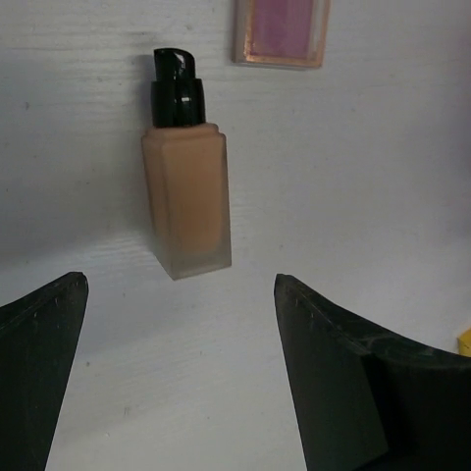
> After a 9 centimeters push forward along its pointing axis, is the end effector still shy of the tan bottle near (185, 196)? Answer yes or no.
no
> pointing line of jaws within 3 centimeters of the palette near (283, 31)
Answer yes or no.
no
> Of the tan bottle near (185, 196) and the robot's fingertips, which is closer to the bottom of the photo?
the robot's fingertips
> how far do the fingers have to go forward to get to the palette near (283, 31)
about 11.2 centimeters
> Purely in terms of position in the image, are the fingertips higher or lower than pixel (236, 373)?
higher
